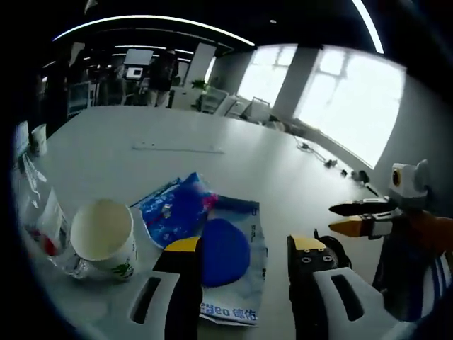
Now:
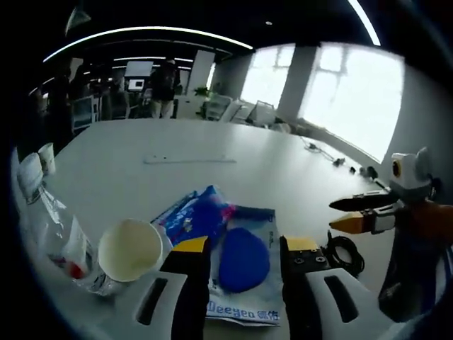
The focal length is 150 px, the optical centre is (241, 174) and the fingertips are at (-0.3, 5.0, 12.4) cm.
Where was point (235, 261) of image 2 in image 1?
[213, 252]
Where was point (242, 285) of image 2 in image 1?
[220, 279]
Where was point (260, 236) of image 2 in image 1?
[242, 229]
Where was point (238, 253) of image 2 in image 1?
[217, 245]
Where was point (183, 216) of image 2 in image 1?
[162, 201]
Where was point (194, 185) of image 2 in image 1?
[179, 173]
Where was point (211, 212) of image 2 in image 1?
[192, 200]
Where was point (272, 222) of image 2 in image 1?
[255, 215]
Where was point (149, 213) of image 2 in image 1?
[131, 197]
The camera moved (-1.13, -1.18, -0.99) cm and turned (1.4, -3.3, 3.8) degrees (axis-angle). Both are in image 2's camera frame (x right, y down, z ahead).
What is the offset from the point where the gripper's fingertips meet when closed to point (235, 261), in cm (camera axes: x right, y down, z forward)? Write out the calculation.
Same point in image 1: (213, 252)
Lens distortion: too large to triangulate
Depth ≈ 18.9 cm
Right of the camera ≈ -0.8 cm
Down from the camera ≈ 12.2 cm
From the fingertips = (right, down, depth) - fingertips = (-0.8, 12.2, 18.9) - (-0.3, 5.0, 12.4) = (-0.5, 7.2, 6.5) cm
Between the fingers? no
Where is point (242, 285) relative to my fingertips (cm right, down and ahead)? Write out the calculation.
Same point in image 1: (220, 279)
Lens distortion: too large to triangulate
Depth ≈ 15.8 cm
Right of the camera ≈ 0.2 cm
Down from the camera ≈ 14.4 cm
From the fingertips = (right, down, depth) - fingertips = (0.2, 14.4, 15.8) - (-0.3, 5.0, 12.4) = (0.5, 9.4, 3.4) cm
Between the fingers? no
